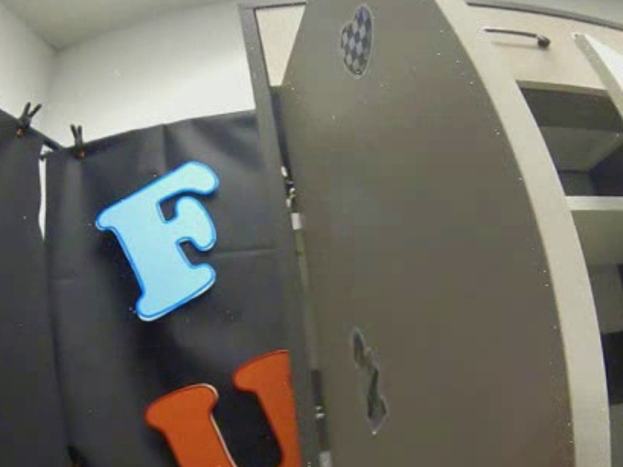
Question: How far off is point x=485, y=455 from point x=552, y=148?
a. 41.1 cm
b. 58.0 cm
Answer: b.

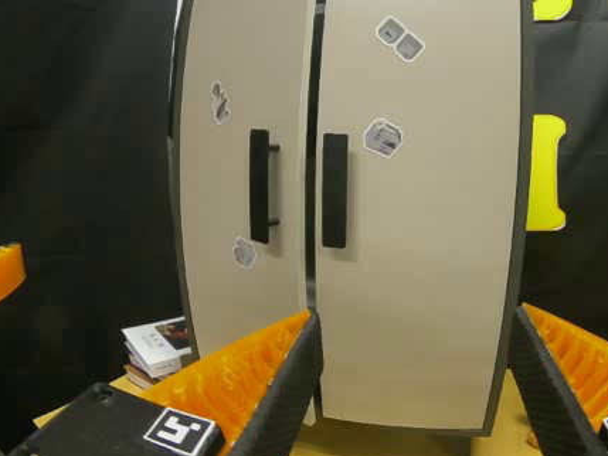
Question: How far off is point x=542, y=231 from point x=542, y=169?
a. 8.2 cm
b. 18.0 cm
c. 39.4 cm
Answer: b.

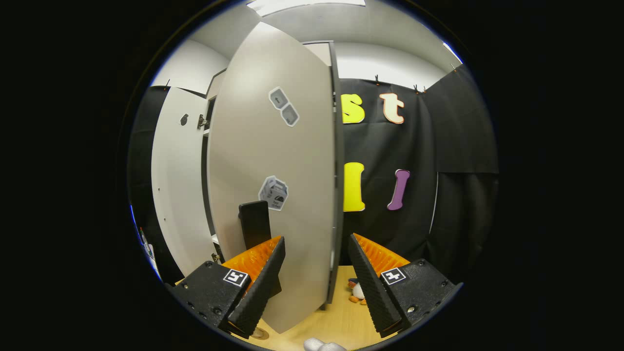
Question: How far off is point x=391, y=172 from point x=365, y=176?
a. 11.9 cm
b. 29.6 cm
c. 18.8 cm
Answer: c.

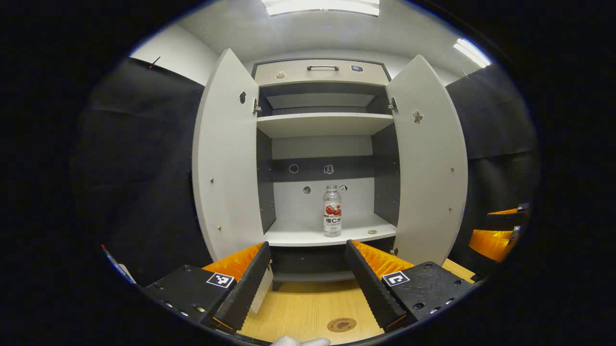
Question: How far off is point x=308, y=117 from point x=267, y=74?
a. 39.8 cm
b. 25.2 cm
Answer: b.

